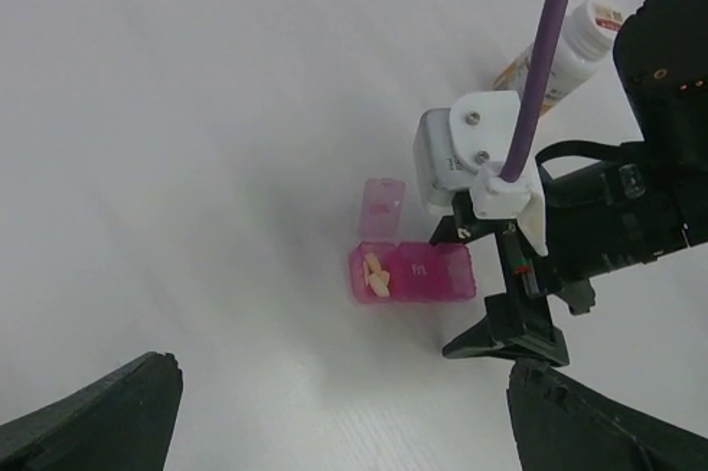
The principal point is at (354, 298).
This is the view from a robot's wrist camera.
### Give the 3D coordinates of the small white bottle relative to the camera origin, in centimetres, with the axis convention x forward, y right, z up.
(38.8, 16.4, 18.7)

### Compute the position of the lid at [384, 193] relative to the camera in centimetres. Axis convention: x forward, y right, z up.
(35.7, 1.9, 6.6)

